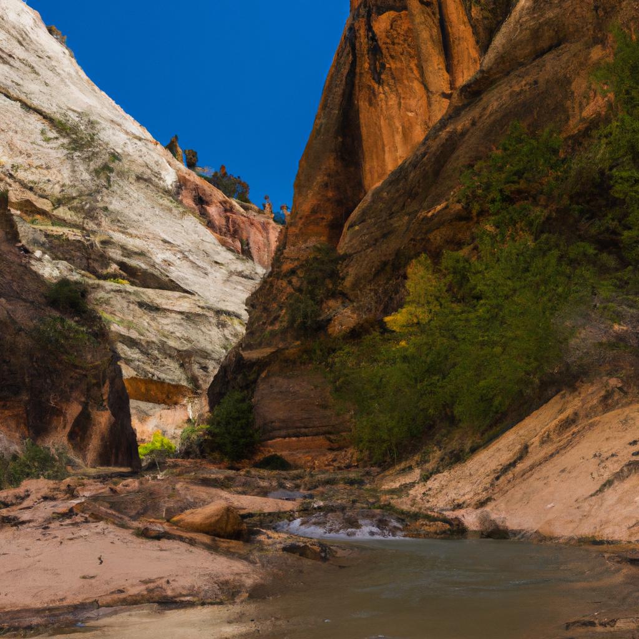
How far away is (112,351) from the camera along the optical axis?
1176 inches

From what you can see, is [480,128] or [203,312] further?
[203,312]

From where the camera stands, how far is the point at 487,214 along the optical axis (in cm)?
2378

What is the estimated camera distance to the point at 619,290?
13.4 m

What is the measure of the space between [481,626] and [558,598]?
116cm

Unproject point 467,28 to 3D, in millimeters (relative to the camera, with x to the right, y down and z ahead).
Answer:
(8265, -16303, 35250)

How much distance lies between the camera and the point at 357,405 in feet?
82.3

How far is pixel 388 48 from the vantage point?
38.7 m

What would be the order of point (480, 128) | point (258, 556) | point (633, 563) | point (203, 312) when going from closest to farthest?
point (633, 563)
point (258, 556)
point (480, 128)
point (203, 312)

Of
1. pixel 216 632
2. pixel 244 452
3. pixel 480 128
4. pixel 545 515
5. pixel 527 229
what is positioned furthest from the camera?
pixel 244 452

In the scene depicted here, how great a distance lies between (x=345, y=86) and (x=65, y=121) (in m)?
46.3

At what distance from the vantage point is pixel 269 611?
18.2ft

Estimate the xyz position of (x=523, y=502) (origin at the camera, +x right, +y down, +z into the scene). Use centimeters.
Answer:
(344, 308, 1059)

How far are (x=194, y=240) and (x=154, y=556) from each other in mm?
71048

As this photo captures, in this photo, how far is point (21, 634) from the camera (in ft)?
16.1

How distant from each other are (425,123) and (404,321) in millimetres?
19032

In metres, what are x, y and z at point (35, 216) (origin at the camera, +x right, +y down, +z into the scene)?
(-28.75, -10.47, 63.81)

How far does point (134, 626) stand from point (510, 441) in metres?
10.1

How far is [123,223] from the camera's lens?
69750 millimetres

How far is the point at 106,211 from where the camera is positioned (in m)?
68.9

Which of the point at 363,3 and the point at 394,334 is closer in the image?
the point at 394,334

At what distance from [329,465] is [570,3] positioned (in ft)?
67.3

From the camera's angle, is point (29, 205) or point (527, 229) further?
point (29, 205)
